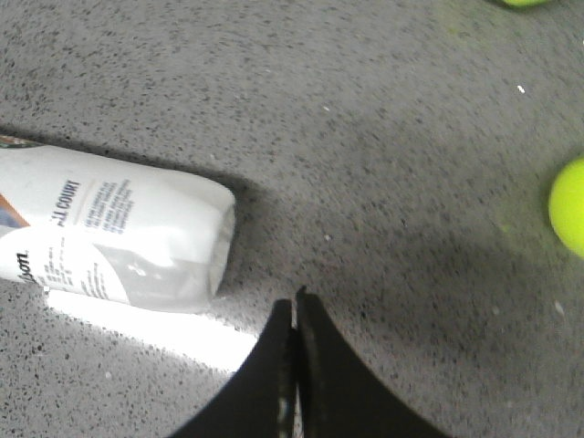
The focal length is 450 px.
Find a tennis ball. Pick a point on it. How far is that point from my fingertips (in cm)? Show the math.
Where the fingertips would meet: at (300, 331), depth ≈ 11.7 cm
Tennis ball: at (567, 196), depth ≈ 24.6 cm
Forward = object depth - fingertip depth = 24.6 - 11.7 = 12.9 cm
Right of the fingertips ≈ 14.8 cm
Down from the fingertips ≈ -3.8 cm
Distance = √(forward² + right² + down²) = √(12.9² + 14.8² + (-3.8)²) = 20.0 cm
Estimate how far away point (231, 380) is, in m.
0.077
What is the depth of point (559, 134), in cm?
28.6
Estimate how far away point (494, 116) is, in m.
0.287
